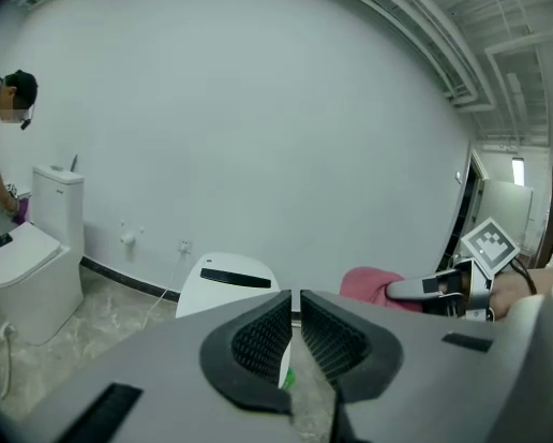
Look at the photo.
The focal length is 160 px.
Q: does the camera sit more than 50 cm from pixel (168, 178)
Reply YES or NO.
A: YES
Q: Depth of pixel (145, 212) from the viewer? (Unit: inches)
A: About 31.6 in
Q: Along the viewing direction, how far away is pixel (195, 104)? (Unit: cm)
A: About 70.8 cm
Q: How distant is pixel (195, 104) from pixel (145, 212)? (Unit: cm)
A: About 65.8 cm
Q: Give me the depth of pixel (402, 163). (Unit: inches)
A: About 38.4 in
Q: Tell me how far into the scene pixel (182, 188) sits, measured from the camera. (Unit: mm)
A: About 812 mm
